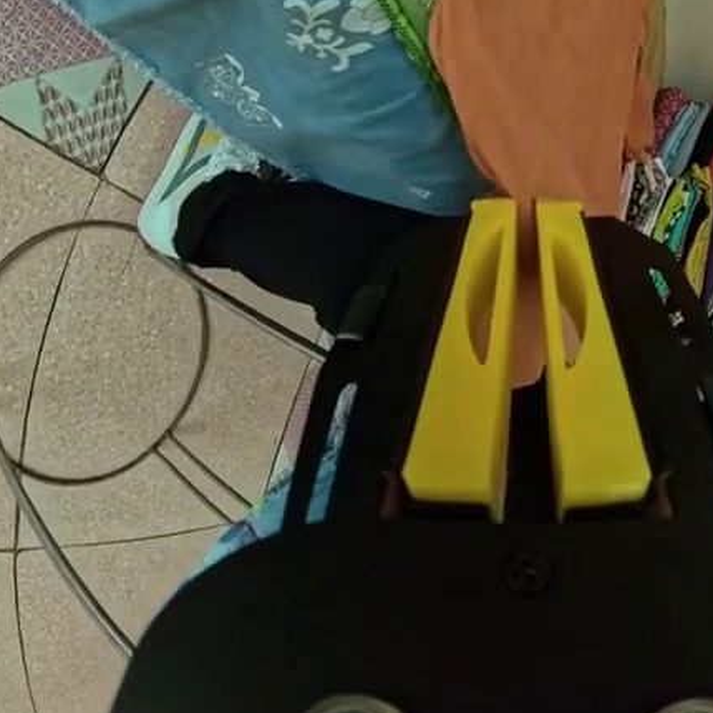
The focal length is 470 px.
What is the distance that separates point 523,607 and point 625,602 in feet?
0.040

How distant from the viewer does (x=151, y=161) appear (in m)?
0.815

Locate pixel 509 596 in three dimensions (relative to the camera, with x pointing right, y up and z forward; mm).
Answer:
(16, -30, 53)

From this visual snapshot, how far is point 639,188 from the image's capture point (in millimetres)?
934

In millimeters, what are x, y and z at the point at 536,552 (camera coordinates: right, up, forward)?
(20, -26, 55)

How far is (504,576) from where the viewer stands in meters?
0.055

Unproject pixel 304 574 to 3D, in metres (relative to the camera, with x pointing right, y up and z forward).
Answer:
(-0.009, -0.029, 0.063)

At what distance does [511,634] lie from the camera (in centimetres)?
5.0

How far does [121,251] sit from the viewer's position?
88.8cm

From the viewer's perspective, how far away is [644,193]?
3.038ft

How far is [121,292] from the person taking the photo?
0.929 m

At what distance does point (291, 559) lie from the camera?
6.5cm

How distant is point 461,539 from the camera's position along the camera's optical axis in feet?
0.195
